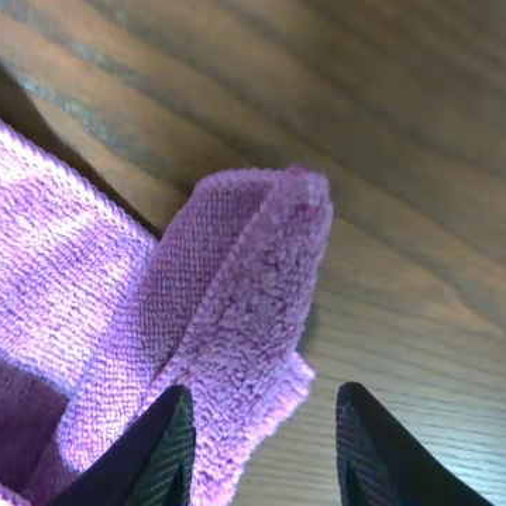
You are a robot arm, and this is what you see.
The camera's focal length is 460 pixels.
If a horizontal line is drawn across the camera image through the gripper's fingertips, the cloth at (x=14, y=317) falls above it.
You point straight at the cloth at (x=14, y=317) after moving 65 mm left and 5 mm up.
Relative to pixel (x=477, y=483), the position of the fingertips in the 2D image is higher.
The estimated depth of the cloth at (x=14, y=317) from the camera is 120 mm.
